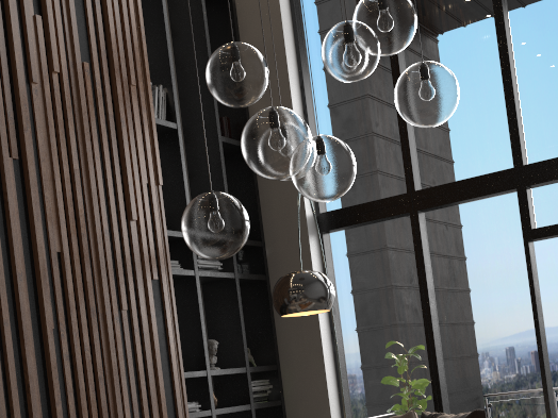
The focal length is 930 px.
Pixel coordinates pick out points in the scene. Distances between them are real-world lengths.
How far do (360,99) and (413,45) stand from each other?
588mm

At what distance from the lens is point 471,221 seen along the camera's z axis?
7.10m

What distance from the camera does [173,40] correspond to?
25.8 ft

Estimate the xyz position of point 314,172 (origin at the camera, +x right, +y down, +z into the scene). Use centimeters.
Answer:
(12, -12, 331)

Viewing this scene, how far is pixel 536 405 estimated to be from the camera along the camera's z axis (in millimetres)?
6662

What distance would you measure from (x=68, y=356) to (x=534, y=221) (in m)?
3.47

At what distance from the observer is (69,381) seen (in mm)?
5377

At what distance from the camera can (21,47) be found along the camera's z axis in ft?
18.8

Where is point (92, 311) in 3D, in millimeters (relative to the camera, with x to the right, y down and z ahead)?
(-1133, 620, 5651)

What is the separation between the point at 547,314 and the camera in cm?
2398

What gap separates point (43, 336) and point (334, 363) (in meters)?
2.88

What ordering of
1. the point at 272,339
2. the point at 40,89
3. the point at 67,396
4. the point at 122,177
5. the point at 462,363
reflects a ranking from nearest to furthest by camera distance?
the point at 67,396 → the point at 40,89 → the point at 122,177 → the point at 462,363 → the point at 272,339

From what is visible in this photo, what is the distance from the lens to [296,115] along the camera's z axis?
3.14 metres

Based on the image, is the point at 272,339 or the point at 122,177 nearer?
the point at 122,177

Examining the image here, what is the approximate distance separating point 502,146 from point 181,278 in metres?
2.56

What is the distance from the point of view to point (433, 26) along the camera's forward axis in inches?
293

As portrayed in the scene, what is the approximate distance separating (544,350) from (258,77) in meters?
3.95

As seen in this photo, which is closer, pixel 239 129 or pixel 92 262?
pixel 92 262

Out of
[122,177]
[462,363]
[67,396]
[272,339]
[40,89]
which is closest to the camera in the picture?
[67,396]

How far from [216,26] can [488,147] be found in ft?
8.46

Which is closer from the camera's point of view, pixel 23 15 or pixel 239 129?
pixel 23 15

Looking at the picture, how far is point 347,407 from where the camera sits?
24.4ft

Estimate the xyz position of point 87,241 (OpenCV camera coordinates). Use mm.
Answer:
(-1174, 208, 5797)
